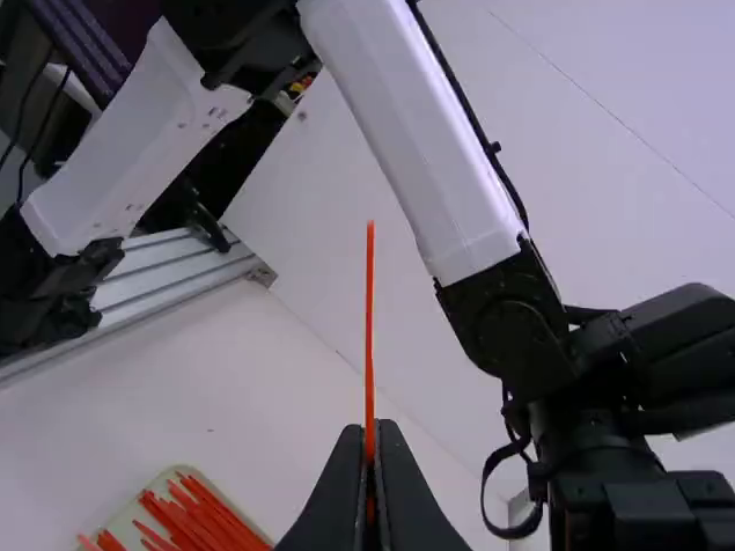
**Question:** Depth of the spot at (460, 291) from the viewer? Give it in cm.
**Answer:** Around 24.4 cm.

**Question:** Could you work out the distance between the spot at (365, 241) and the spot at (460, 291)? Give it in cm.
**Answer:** Around 57.5 cm.

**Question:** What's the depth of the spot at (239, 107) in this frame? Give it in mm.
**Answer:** Around 314 mm.

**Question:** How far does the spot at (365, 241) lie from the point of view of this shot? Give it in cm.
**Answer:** Around 81.3 cm.

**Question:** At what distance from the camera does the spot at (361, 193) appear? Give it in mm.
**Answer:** Around 797 mm.

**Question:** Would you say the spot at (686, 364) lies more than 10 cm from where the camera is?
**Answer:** Yes.

